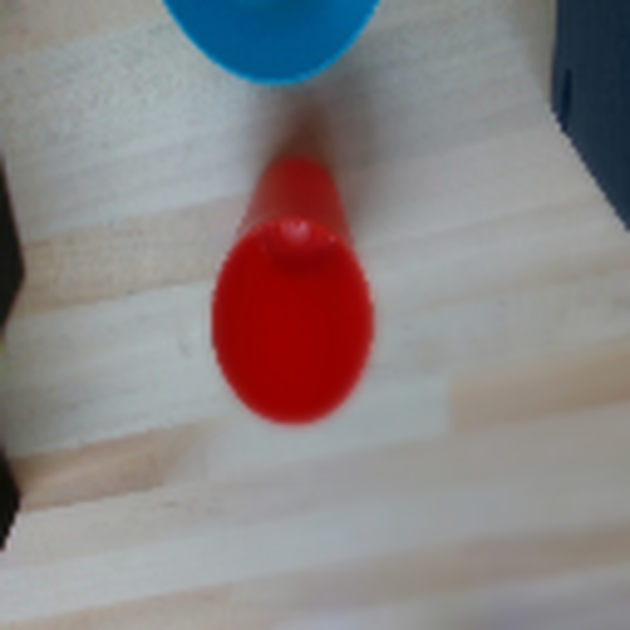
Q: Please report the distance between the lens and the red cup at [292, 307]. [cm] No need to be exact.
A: About 34 cm.
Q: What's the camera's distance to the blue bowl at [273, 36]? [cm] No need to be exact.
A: About 30 cm.
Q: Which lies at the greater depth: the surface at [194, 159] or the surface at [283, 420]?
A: The surface at [194, 159].
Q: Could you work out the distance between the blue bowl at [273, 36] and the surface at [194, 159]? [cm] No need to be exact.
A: About 7 cm.
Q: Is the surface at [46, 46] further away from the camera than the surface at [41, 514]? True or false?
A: False.
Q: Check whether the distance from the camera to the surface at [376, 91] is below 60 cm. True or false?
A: True.
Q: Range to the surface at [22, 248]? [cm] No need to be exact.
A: About 35 cm.
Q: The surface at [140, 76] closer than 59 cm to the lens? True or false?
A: True.
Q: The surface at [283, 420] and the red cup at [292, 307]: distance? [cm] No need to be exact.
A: About 7 cm.
